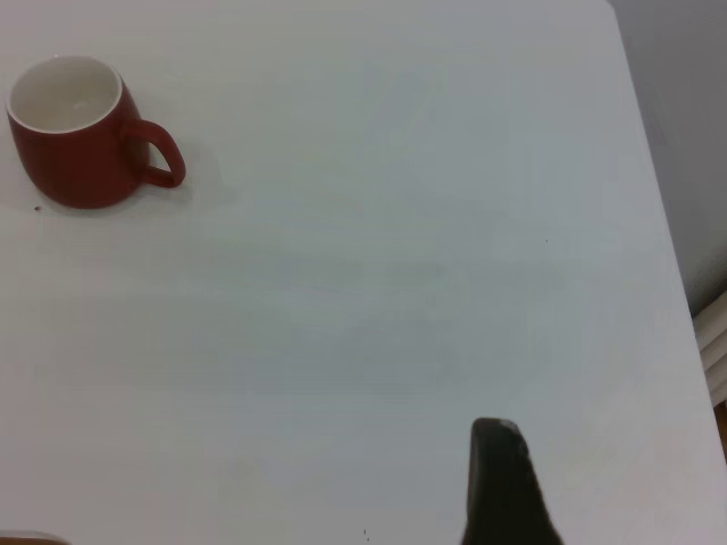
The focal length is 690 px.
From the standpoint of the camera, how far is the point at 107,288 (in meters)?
0.52

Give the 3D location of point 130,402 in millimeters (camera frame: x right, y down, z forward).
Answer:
(-155, 85, 474)

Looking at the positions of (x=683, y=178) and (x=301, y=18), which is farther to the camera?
(x=683, y=178)

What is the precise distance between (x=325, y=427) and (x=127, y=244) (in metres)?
0.21

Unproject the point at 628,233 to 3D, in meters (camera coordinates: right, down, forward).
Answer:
(0.224, -0.037, 0.574)

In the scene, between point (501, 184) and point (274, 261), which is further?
point (501, 184)

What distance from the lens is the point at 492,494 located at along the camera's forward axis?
0.10 meters

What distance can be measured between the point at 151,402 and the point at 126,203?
17.1 cm

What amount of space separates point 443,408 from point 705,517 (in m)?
0.18

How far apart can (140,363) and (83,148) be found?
156 mm

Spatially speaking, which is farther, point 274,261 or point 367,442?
point 274,261

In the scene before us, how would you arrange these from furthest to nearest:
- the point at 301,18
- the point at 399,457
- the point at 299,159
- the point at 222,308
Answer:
the point at 301,18 > the point at 299,159 > the point at 222,308 > the point at 399,457

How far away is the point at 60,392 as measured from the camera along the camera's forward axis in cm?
47.4

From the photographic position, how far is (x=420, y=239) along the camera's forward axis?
0.56 meters

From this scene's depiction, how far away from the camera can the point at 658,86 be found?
0.81m

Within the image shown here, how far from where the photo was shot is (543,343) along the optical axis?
517 millimetres

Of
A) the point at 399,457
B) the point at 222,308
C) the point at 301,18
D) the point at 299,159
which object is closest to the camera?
the point at 399,457

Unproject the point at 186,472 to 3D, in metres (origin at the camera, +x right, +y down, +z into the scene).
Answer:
(-0.111, 0.127, 0.452)

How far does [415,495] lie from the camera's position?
1.489 feet

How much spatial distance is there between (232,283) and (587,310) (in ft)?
0.90

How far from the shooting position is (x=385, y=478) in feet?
1.50

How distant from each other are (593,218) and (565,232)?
30 mm

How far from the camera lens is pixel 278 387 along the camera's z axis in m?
0.48
